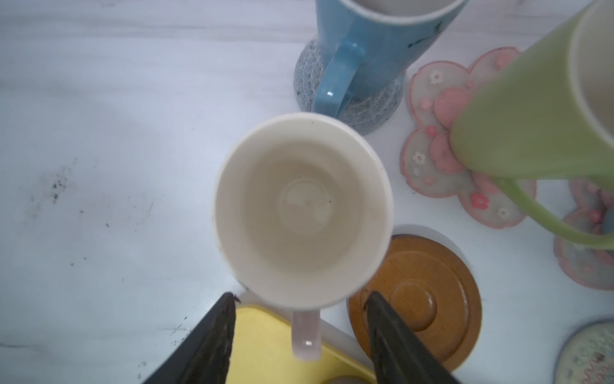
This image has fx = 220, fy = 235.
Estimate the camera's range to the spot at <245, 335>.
193 millimeters
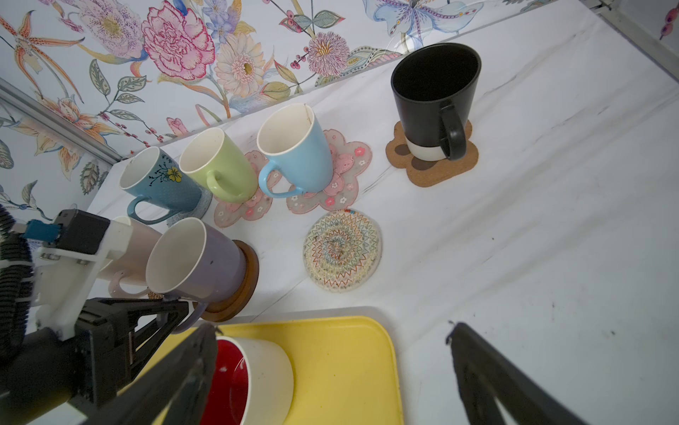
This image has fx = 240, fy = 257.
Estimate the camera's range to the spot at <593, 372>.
186 millimeters
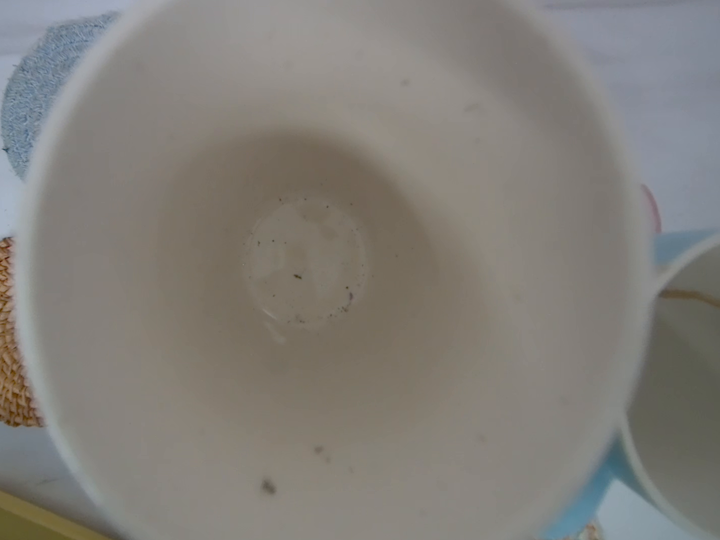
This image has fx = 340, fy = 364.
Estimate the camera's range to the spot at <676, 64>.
222 millimeters
